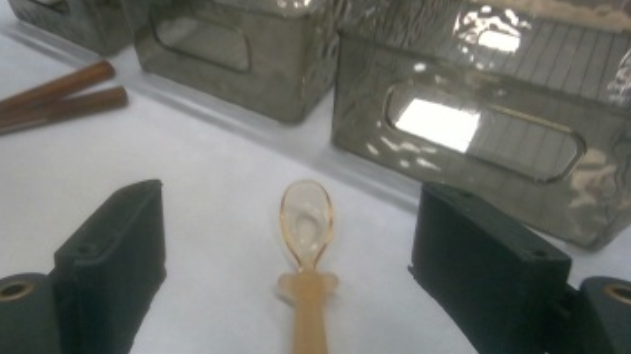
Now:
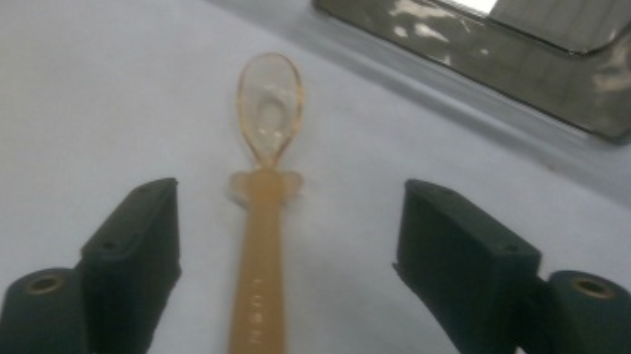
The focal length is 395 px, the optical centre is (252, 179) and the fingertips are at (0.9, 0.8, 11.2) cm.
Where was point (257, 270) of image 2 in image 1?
out of view
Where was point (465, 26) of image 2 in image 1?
[453, 160]
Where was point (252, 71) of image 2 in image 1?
[292, 193]
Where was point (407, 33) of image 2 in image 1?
[409, 164]
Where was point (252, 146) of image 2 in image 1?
[294, 253]
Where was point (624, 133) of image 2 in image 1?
[594, 241]
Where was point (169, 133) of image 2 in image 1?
[223, 242]
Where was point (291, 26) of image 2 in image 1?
[316, 159]
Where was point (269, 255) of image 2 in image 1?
[317, 342]
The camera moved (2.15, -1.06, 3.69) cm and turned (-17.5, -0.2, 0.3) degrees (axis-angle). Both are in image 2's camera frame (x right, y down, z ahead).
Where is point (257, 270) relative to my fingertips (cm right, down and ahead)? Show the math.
Match in image 1: out of view, so can't triangulate
Depth by eye ≈ 12.9 cm
Right of the camera = (x - centre x) × depth / focal length = (257 - 252) × 12.9 / 395 = 0.2 cm
Down from the camera = (y - centre y) × depth / focal length = (270 - 179) × 12.9 / 395 = 3.0 cm
From the fingertips = (right, down, depth) - fingertips = (0.2, 3.0, 12.9) - (0.9, 0.8, 11.2) = (-0.7, 2.2, 1.7) cm
If I closed now, would that point be between the fingertips? no
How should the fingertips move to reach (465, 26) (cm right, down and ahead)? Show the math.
Match in image 1: (453, 160)
Lens distortion: small
With the camera's turn undone = (453, 160) rotated by (17.5, 0.2, -0.3) degrees = (467, 32)
Parallax in y = 32 - 26 = 6 px, too small to triangulate
Depth by eye ≈ 15.4 cm
Right of the camera = (x - centre x) × depth / focal length = (465 - 252) × 15.4 / 395 = 8.3 cm
Down from the camera = (y - centre y) × depth / focal length = (26 - 179) × 15.4 / 395 = -6.0 cm
From the fingertips = (right, down, depth) - fingertips = (8.3, -6.0, 15.4) - (0.9, 0.8, 11.2) = (7.4, -6.8, 4.2) cm
If I closed now, would that point be between the fingertips? no
